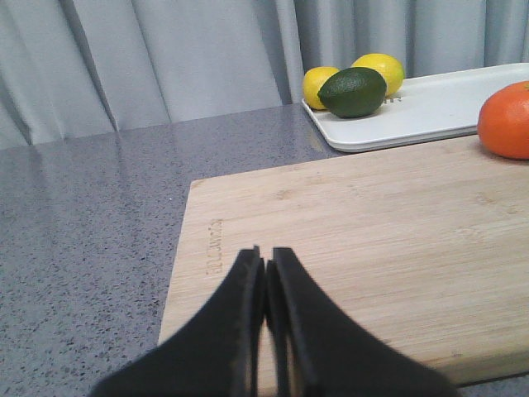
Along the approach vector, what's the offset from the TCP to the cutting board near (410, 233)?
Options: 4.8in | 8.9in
4.8in
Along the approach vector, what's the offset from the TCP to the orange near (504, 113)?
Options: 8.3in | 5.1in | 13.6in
8.3in
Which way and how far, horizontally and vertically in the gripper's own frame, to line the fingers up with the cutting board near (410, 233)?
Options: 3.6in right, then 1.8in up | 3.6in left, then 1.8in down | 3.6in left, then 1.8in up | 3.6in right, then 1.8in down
3.6in right, then 1.8in down
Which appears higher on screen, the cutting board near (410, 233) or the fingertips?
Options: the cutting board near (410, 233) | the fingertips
the cutting board near (410, 233)
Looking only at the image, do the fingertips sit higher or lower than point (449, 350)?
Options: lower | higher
higher
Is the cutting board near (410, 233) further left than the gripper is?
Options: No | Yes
No
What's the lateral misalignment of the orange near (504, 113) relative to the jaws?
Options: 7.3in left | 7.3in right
7.3in right
